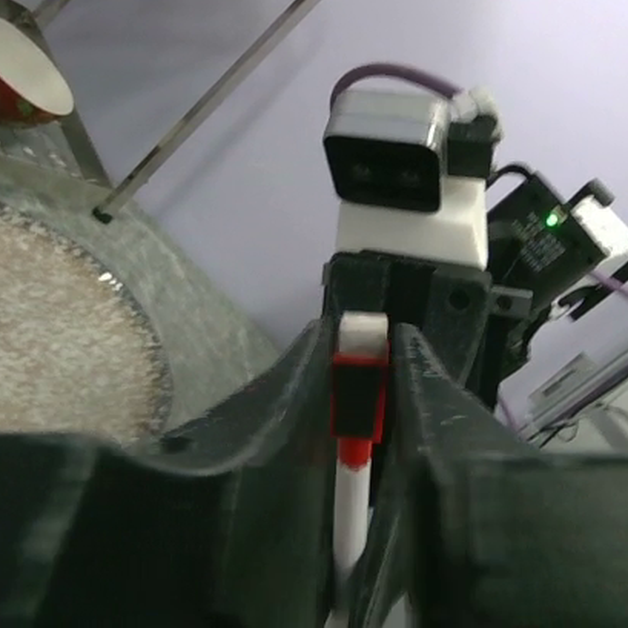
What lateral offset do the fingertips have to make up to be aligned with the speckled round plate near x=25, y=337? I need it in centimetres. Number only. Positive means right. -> -28
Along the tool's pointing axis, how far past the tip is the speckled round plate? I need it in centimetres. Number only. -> 16
